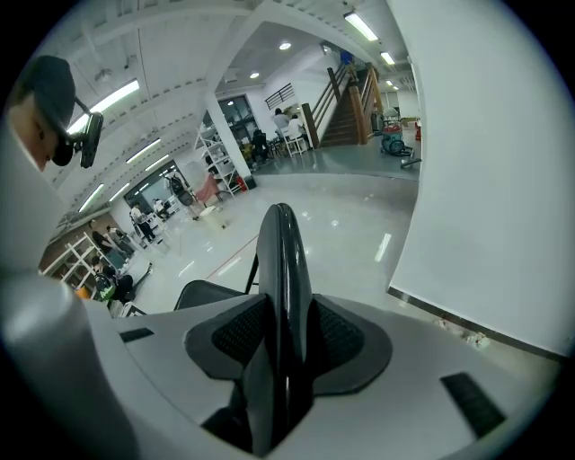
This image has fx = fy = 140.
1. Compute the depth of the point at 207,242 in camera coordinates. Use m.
2.027 meters
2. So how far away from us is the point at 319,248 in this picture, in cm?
119.6 centimeters
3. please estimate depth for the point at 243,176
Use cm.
344.8 centimeters
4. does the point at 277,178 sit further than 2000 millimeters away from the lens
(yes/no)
yes
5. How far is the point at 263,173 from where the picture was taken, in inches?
121.4 inches
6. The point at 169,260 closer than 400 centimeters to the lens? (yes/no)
yes
